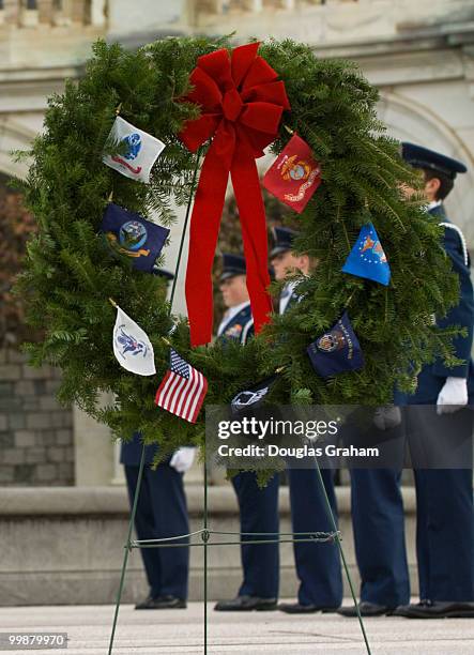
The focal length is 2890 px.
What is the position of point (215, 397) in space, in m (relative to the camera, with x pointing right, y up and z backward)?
(-0.06, -0.19, -8.05)

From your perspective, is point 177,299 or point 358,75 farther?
point 177,299

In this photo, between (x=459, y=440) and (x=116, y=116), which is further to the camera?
(x=459, y=440)

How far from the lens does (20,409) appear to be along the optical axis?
29453 mm

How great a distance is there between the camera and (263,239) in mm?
8685

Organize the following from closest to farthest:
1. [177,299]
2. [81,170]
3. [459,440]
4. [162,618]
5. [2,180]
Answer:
1. [81,170]
2. [459,440]
3. [162,618]
4. [177,299]
5. [2,180]

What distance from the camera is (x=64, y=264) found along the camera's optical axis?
7920 millimetres

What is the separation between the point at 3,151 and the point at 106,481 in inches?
98.8

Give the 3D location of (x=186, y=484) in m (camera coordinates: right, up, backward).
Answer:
(-0.34, -1.07, -19.80)

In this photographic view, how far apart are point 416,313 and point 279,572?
6.05m

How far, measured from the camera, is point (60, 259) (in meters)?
7.90

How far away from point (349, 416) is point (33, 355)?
0.88 m

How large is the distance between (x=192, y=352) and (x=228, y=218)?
1455 cm

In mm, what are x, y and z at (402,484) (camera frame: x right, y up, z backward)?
(1343, -1270, -23439)

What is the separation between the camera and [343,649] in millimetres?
8276

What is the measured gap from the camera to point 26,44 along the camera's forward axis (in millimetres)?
20781

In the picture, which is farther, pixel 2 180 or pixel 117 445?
pixel 2 180

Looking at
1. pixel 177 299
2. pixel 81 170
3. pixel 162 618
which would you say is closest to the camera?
pixel 81 170

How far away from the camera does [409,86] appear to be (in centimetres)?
1963

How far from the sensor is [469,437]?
10.2 m

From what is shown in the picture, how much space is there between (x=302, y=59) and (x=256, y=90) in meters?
0.17

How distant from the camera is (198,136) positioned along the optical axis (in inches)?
329

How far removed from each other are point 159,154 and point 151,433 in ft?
2.88
